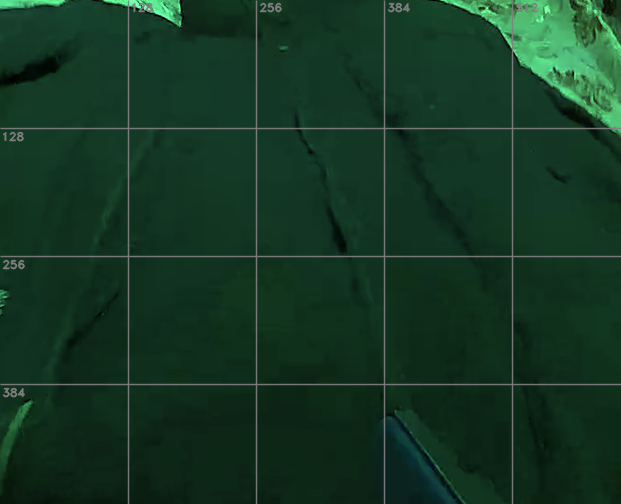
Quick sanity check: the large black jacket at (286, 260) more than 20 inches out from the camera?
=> no
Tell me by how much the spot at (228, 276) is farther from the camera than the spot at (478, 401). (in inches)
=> 1.5
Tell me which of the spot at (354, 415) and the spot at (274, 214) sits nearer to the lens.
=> spot at (354, 415)
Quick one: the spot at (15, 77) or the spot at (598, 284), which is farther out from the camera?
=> spot at (15, 77)
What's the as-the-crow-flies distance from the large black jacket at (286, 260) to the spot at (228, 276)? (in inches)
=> 1.2
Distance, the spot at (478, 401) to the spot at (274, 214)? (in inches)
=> 5.6
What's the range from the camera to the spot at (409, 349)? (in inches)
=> 8.9
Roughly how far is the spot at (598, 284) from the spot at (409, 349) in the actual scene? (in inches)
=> 5.0
